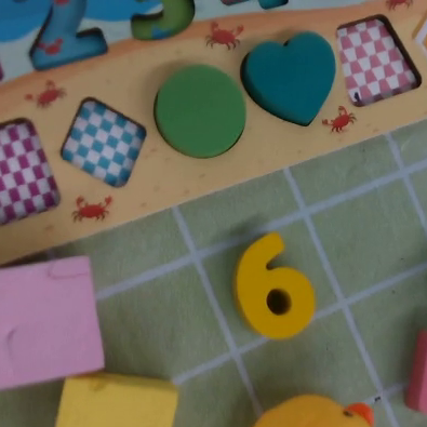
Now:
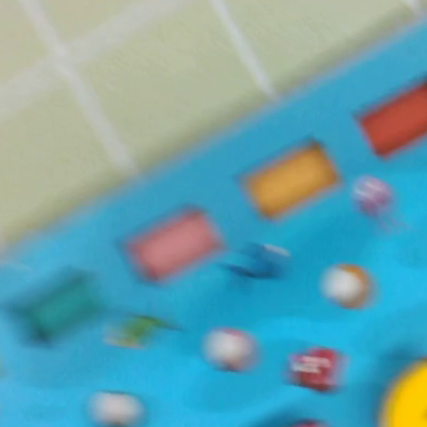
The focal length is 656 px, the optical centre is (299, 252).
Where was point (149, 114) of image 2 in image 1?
out of view
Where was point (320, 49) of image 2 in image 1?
out of view
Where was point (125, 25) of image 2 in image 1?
out of view
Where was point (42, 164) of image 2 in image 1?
out of view
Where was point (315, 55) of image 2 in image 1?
out of view
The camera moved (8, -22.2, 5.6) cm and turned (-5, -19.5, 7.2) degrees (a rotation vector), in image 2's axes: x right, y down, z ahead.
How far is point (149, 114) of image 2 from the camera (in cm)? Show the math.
Same point in image 1: out of view, so can't triangulate
Estimated depth: about 24.1 cm
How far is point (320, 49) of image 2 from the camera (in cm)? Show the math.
Same point in image 1: out of view, so can't triangulate
Estimated depth: about 23.6 cm
